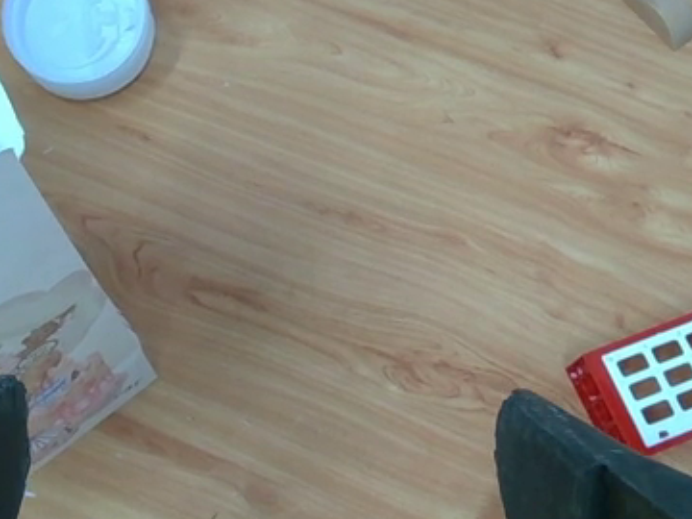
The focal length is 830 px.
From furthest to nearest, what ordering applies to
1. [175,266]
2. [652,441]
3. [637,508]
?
[175,266], [652,441], [637,508]

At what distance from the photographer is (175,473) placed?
1.504 ft

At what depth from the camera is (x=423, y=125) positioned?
1.814ft

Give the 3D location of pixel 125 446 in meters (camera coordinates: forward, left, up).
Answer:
(0.462, 0.127, -0.108)

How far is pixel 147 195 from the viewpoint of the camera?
52.3 centimetres

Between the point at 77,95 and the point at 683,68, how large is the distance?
1.335ft

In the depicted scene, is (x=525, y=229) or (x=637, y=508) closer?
(x=637, y=508)

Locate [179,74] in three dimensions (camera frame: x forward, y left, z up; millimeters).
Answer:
(558, 113, 125)

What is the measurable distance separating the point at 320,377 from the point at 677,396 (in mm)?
198

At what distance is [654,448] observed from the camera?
44.9cm

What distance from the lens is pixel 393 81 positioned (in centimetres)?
56.4

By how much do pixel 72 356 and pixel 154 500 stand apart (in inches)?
5.03

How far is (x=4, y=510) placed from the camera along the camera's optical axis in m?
0.131

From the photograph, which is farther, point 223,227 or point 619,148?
point 619,148

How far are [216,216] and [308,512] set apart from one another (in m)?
0.191

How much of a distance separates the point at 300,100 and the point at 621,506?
48.6cm

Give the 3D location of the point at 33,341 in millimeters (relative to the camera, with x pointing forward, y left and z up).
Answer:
(323, 126, -33)

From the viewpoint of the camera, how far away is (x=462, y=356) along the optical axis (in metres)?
0.496

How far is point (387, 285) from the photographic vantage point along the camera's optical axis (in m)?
0.509

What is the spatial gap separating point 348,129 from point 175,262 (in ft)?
0.472

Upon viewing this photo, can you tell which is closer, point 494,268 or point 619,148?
point 494,268

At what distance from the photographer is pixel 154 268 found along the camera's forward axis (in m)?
0.504

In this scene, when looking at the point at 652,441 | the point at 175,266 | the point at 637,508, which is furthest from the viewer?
the point at 175,266
